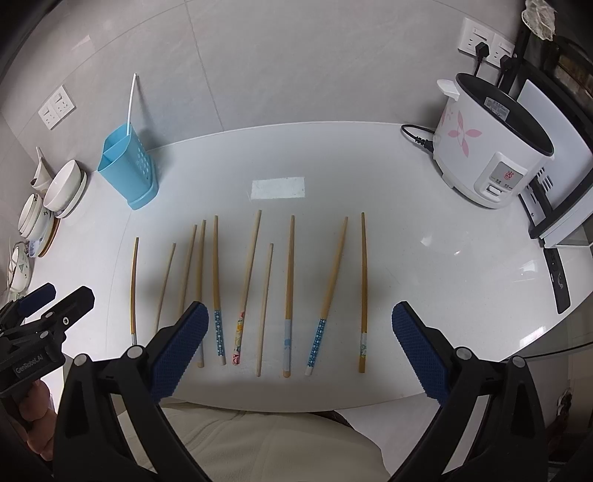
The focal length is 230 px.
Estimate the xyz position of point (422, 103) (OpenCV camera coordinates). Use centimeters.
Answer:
(27.8, -31.8, 39.9)

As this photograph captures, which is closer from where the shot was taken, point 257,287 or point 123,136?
point 257,287

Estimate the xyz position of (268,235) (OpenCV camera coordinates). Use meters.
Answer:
(-0.051, -0.009, 0.346)

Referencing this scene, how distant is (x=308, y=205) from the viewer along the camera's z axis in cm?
36.7

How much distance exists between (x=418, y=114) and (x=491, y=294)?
0.424 meters

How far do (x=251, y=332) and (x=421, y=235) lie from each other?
0.296 meters

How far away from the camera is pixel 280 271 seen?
0.320m

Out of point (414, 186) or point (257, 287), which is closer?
point (257, 287)

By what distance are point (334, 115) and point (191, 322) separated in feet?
1.633

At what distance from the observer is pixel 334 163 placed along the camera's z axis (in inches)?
16.02

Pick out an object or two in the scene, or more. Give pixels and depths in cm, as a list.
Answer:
- white rice cooker (489, 156): 24.7 cm

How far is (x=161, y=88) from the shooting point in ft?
1.082

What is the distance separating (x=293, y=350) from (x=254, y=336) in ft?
0.178

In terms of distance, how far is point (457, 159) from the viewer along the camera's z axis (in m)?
0.312

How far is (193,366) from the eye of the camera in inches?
10.26

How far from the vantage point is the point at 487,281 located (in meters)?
0.290

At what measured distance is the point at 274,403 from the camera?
239mm

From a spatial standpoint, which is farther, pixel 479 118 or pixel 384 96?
pixel 384 96
